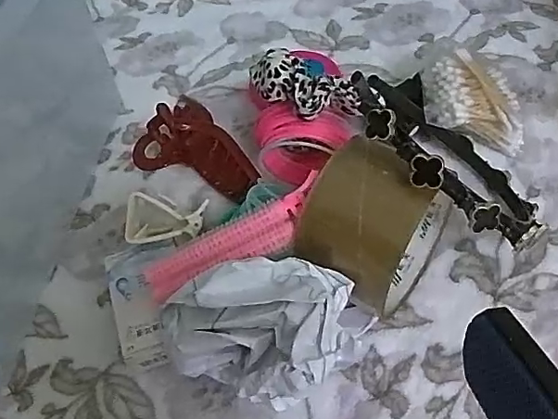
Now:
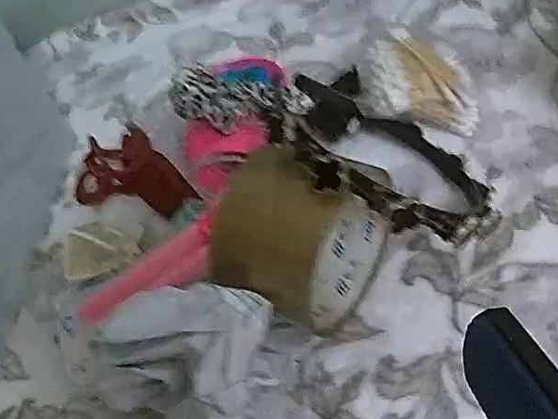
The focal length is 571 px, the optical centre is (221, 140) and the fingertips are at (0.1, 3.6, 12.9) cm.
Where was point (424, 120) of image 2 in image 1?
[475, 135]
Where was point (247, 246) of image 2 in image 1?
[334, 227]
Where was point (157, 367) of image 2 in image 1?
[245, 334]
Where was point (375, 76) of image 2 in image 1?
[442, 89]
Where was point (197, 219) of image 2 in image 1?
[278, 197]
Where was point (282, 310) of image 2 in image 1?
[357, 291]
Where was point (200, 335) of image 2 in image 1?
[296, 305]
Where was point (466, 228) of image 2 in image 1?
[527, 236]
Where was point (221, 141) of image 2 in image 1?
[298, 126]
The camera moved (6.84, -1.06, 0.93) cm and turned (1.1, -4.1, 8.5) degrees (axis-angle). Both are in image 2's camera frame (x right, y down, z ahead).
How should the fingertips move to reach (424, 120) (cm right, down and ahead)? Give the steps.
In image 1: (475, 135)
Lens distortion: too large to triangulate
Depth: about 33.4 cm
Right of the camera: about 12.4 cm
Down from the camera: about -1.3 cm
Offset = (right, down, depth) - fingertips = (12.4, -1.3, 33.4) - (0.1, 3.6, 12.9) = (12.3, -4.9, 20.5) cm
Is that point where the fingertips would close? no
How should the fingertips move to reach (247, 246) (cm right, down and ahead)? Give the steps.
In image 1: (334, 227)
Lens distortion: small
Corrected for the turn = (334, 227) rotated by (-1.1, 4.1, -8.5) degrees = (390, 219)
Shift in x = 390 - 247 = 143 px
Pixels from centre = 390 - 221 = 169 px
Depth = (focal length * move right - pixels from centre * move ahead) / shift = (571 * 6.84 - 169 * 0.93) / 143 = (3905.64 - 157.17) / 143 = 3748.47 / 143 = 26.2 cm
Right of the camera = (x - centre x) * depth / focal length = (247 - 221) * 26.2 / 571 = 1.2 cm
Down from the camera = (y - centre y) * depth / focal length = (246 - 140) * 26.2 / 571 = 4.9 cm
Offset = (right, down, depth) - fingertips = (1.2, 4.9, 26.2) - (0.1, 3.6, 12.9) = (1.1, 1.3, 13.3) cm
Is that point where the fingertips would close? no
